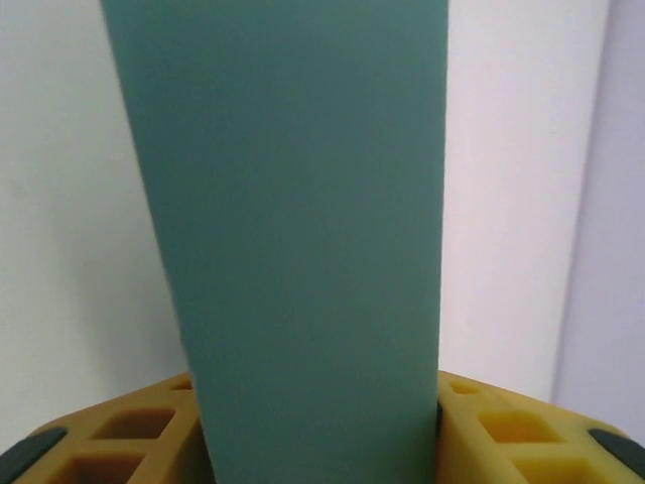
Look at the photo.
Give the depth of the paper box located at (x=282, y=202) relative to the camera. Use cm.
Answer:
Somewhere near 5.3 cm.
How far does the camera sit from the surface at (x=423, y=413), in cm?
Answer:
I'd estimate 6.7 cm.
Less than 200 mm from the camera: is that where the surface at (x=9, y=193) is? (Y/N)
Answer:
Y
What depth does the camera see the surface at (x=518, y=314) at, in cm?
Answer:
I'd say 41.5 cm.
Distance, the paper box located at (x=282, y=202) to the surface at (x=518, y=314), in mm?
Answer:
approx 427 mm
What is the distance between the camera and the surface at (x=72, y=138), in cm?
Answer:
Looks like 11.4 cm.
